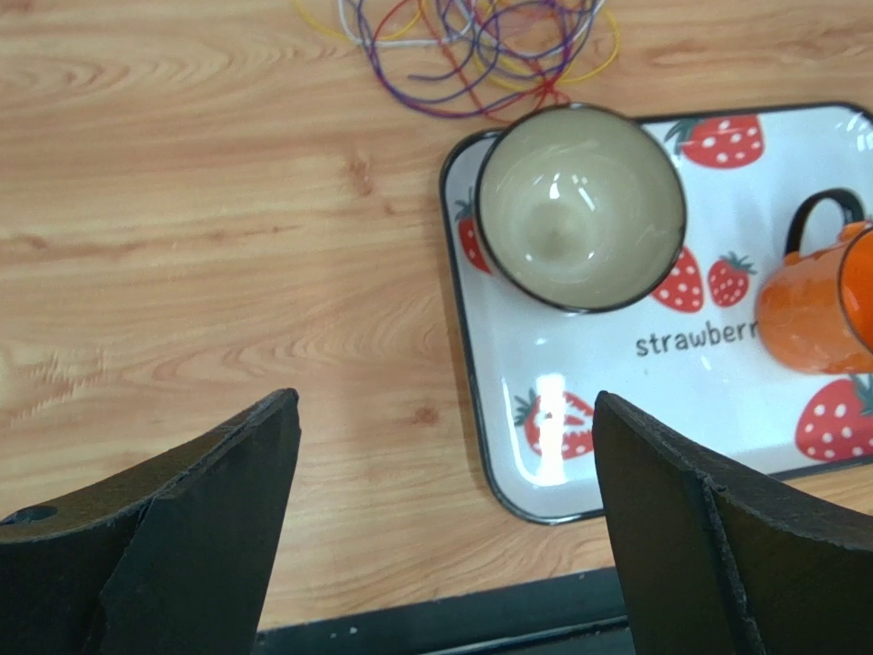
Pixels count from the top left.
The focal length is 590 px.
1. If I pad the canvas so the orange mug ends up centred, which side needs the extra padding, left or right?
Right
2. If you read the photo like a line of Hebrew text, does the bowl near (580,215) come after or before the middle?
Before
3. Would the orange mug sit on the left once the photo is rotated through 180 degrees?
Yes
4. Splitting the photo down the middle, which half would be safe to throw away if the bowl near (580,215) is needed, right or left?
Left
